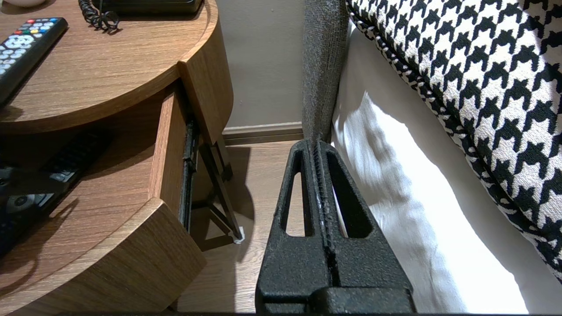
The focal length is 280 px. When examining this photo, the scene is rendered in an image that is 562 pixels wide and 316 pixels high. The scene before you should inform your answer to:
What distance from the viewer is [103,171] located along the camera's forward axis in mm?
366

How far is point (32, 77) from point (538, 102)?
0.466 m

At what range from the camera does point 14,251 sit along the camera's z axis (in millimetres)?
299

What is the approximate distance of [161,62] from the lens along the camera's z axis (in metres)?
0.335

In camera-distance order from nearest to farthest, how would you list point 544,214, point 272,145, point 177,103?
point 544,214 → point 177,103 → point 272,145

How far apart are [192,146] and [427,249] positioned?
0.294 meters

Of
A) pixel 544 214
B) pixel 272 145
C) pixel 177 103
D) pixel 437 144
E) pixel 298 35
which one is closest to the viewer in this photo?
pixel 544 214

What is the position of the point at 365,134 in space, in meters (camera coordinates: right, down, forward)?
(0.116, -0.034, 0.395)

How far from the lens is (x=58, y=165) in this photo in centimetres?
35.2

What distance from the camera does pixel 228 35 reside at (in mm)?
786

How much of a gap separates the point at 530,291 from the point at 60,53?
53.2cm

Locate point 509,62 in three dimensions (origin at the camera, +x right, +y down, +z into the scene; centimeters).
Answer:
(13.7, -5.9, 17.0)

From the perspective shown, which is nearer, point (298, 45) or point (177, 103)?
point (177, 103)

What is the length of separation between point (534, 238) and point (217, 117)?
0.375 meters

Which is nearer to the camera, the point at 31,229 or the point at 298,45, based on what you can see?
the point at 31,229

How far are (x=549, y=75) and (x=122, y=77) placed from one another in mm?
368

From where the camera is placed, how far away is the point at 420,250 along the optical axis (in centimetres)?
28.2

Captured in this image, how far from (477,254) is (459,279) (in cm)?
2.9

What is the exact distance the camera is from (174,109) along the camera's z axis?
0.335 meters

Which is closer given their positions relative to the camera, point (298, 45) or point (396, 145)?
point (396, 145)

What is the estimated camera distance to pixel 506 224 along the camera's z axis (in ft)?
0.686

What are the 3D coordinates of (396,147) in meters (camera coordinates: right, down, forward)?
(0.125, -0.013, 0.312)

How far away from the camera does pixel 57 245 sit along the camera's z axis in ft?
0.989
